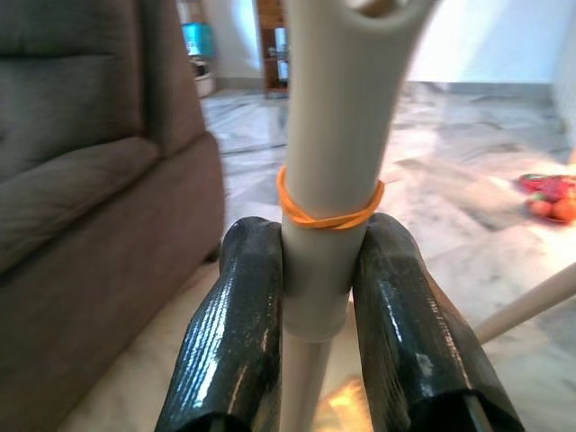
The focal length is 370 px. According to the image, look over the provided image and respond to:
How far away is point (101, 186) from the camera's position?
764mm

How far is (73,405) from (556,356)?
1126 millimetres

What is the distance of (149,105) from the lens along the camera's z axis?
86.7cm

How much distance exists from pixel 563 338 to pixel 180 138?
3.593 feet

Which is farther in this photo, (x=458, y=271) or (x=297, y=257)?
(x=458, y=271)

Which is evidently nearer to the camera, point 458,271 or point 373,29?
point 373,29

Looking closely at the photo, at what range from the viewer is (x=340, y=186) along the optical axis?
71mm

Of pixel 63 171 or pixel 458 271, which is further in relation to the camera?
pixel 458 271

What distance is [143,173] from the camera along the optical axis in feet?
2.771

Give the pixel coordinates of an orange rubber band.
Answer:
[328,225]

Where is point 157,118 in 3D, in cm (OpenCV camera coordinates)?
(-31.9, -23.2, 88.0)

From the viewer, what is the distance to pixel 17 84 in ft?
2.721

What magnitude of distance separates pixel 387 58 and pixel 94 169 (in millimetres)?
817

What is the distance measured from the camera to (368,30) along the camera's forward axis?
0.074 m

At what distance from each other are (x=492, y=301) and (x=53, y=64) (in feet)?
4.113

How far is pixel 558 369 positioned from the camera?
33.88 inches

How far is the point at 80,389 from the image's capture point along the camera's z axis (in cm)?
79.8

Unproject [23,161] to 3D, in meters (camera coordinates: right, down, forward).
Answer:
(-0.627, -0.125, 0.859)
